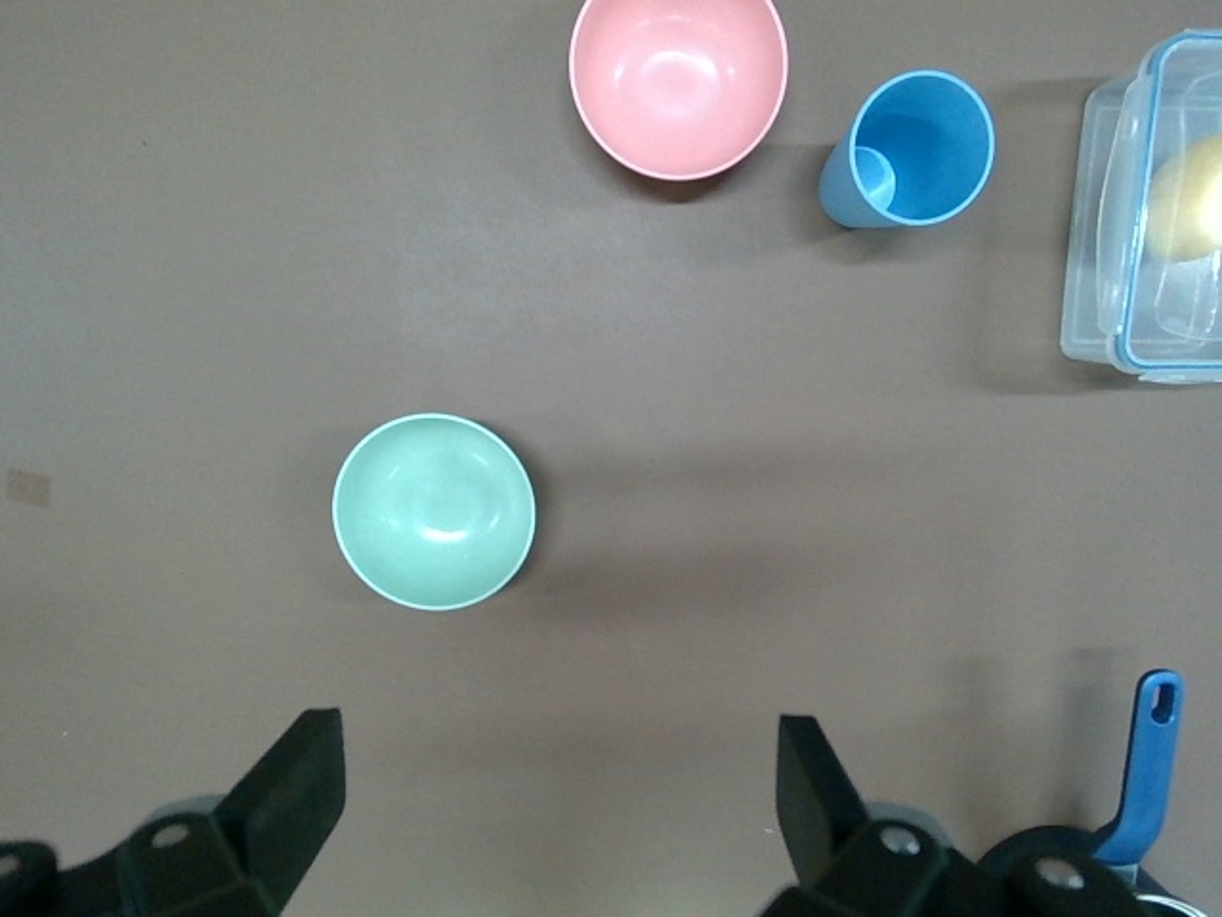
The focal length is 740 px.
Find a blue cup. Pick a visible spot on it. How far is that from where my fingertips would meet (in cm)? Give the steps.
Where the fingertips would meet: at (567, 730), depth ≈ 16.4 cm
Blue cup: at (909, 163), depth ≈ 49.0 cm
Forward = object depth − fingertip depth = 49.0 − 16.4 = 32.6 cm
Right of the fingertips ≈ 20.7 cm
Down from the fingertips ≈ -25.9 cm
Distance = √(forward² + right² + down²) = √(32.6² + 20.7² + (-25.9)²) = 46.5 cm
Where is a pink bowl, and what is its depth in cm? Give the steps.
Pixel: (676, 81)
Edges: (573, 89), (783, 89)
Apparent size = 783 − 573 = 210 px
Real size ≈ 13.1 cm
Depth = focal length × real size ÷ apparent size = 740 × 13.1 ÷ 210 = 46.2 cm
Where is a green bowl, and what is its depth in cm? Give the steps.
Pixel: (434, 497)
Edges: (333, 512), (535, 512)
Apparent size = 535 − 333 = 202 px
Real size ≈ 13.6 cm
Depth = focal length × real size ÷ apparent size = 740 × 13.6 ÷ 202 = 49.8 cm
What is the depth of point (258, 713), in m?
0.569
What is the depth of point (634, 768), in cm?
58.4
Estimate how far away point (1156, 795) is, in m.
0.501
